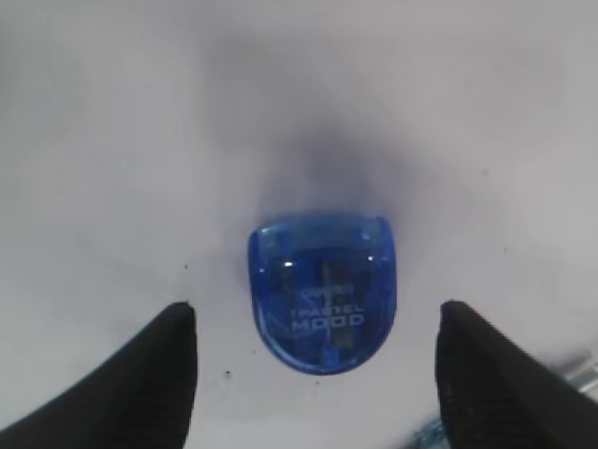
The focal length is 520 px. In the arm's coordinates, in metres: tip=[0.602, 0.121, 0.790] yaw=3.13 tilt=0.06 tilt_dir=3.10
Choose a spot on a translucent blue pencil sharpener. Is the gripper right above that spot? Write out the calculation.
Translucent blue pencil sharpener: at (320, 266)
Going straight down, the gripper lands at: (316, 325)
Offset right in the image: about 0.002 m
Offset up in the image: about 0.014 m
Image right, in the arm's axes = (cos(yaw), sin(yaw)) = (cos(3.13), sin(3.13)) = (-1.000, 0.012)
Image up, in the arm's axes = (-sin(yaw), cos(yaw)) = (-0.012, -1.000)
Move = offset right * image right + offset up * image up = 0.002 * (-1.000, 0.012) + 0.014 * (-0.012, -1.000) = (-0.002, -0.014) m
Goal = tip + move = (0.602, 0.121) + (-0.002, -0.014) = (0.600, 0.107) m
Length of the move = sqrt((-0.002)^2 + (-0.014)^2) = 0.014 m
Lined up (within 0.02 m)? 0.014 < 0.02, so yes
